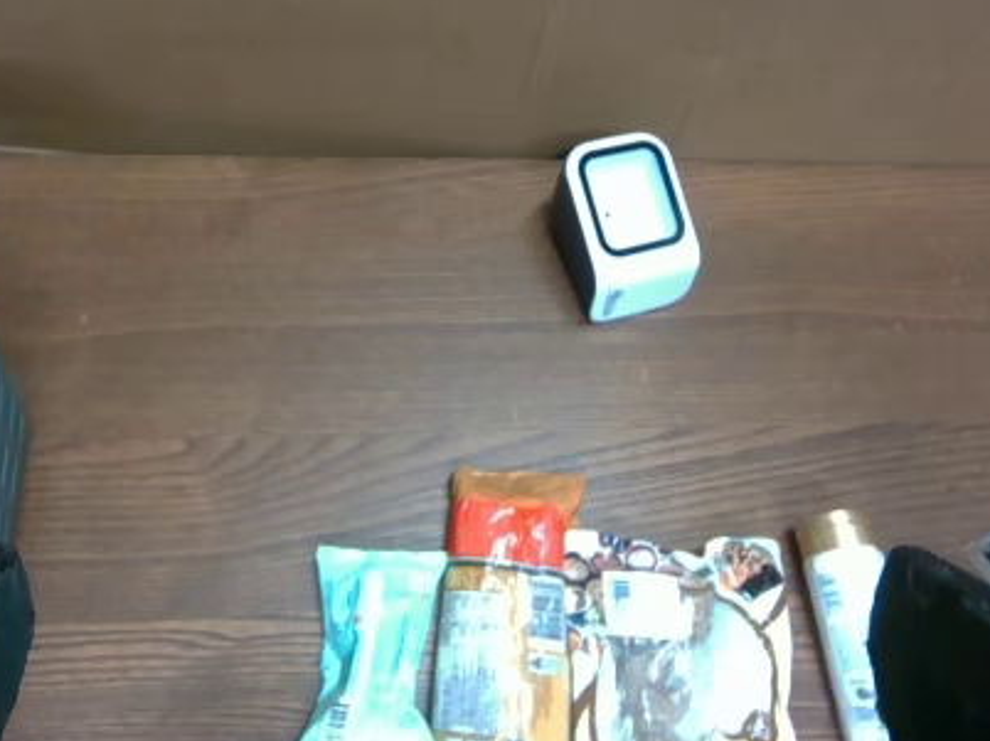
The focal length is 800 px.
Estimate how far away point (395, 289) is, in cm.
64.5
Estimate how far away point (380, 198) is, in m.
0.685
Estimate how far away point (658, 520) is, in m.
0.575
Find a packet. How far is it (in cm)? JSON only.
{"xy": [501, 678], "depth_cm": 48.3}
